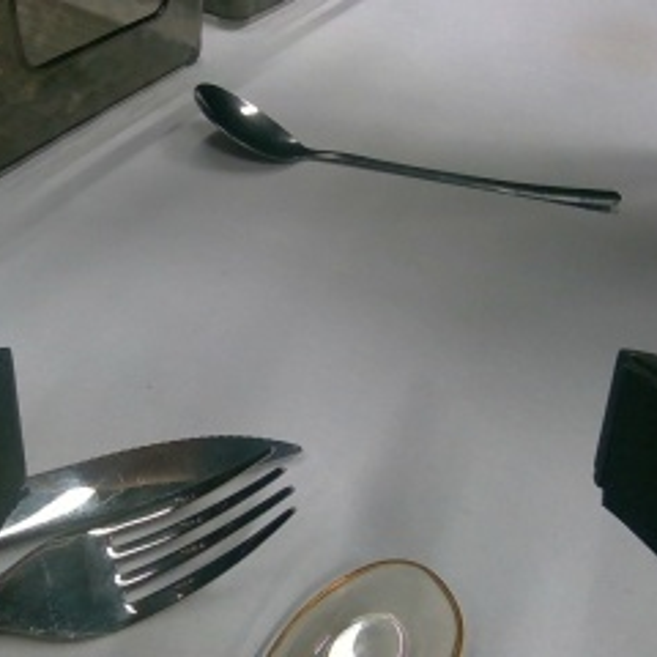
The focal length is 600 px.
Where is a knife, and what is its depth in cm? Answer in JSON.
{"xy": [135, 483], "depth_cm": 14.4}
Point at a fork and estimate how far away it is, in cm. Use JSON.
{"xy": [58, 598], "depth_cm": 12.4}
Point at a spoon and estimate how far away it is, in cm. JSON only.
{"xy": [247, 127], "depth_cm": 23.8}
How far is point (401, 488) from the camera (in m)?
0.153
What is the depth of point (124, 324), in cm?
18.0
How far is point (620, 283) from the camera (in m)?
0.219
